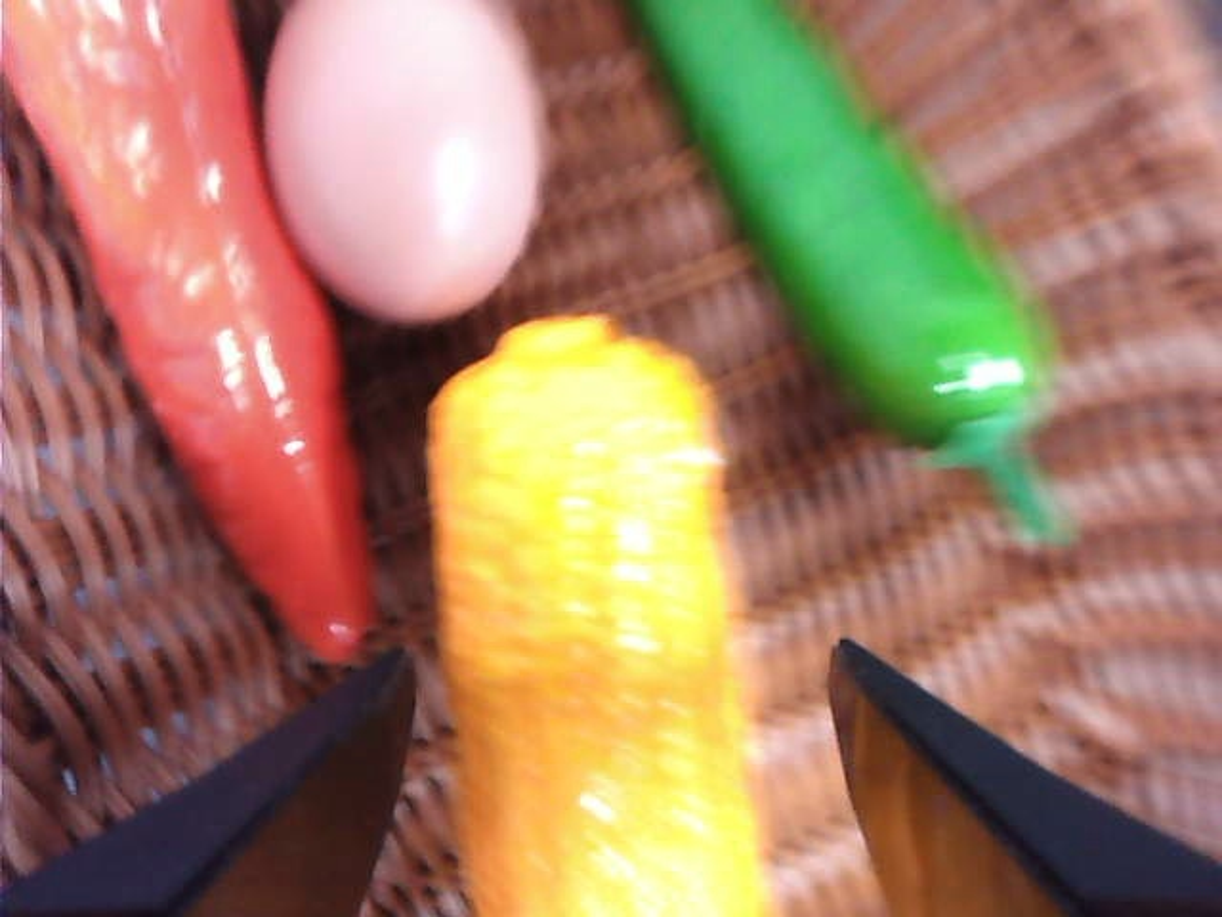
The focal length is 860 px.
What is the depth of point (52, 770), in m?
0.116
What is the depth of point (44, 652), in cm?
11.9
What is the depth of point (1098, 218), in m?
0.138
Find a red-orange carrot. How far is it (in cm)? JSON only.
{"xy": [212, 287], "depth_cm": 13.2}
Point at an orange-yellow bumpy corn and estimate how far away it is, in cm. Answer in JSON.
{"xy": [594, 633], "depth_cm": 11.6}
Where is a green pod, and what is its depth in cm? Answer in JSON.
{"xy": [860, 251], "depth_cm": 14.2}
